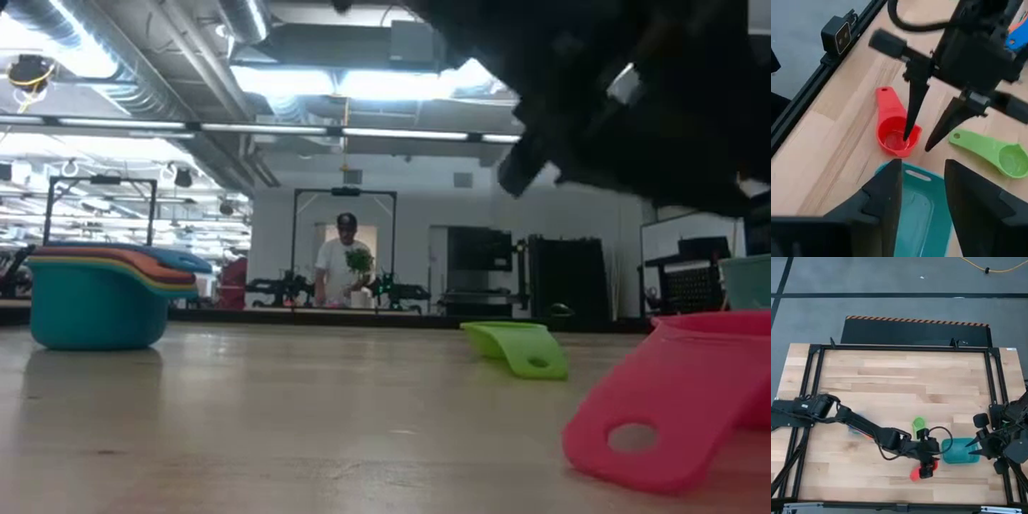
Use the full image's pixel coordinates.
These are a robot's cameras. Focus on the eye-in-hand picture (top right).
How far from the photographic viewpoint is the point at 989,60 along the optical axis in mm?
183

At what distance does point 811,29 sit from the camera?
1450 mm

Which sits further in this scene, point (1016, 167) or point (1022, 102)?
point (1016, 167)

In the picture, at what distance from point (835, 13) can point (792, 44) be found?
373mm

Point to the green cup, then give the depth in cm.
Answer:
[999, 155], 36.1 cm

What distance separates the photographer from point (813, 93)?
0.383m

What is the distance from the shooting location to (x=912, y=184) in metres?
0.319

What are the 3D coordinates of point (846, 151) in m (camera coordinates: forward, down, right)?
(0.351, 0.034, -0.080)

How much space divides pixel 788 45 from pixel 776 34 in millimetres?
115

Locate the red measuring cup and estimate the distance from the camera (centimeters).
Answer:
(894,136), 36.5 centimeters

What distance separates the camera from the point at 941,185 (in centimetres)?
29.9

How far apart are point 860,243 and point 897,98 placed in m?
0.355

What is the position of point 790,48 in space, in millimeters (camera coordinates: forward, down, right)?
(1369, -476, -650)

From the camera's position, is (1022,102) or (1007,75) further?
(1022,102)

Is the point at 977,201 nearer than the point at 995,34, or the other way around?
the point at 977,201

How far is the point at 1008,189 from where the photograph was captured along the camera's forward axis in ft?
1.181

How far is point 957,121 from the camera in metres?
0.259

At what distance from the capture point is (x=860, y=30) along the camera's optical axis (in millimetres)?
454

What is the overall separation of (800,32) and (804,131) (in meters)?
1.315
